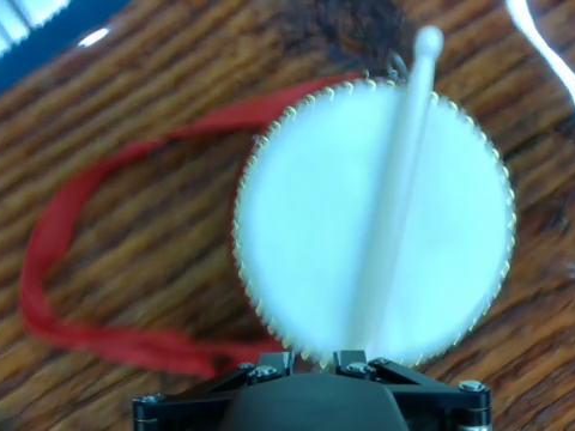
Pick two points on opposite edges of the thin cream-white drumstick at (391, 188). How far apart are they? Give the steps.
Real size ≈ 1.8 cm
Edge pixels: (380, 186), (411, 193)
Size in pixels = √((411 − 380)² + (193 − 186)²) = 32 px
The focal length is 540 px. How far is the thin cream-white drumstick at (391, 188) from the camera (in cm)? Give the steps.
Depth = focal length × real size / size in pixels = 540 × 1.8 / 32 = 30.4 cm
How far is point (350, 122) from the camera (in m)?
0.301
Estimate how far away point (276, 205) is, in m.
0.300
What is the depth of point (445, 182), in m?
0.302
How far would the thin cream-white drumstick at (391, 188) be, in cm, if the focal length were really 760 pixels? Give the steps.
Depth = focal length × real size / size in pixels = 760 × 1.8 / 32 = 42.8 cm
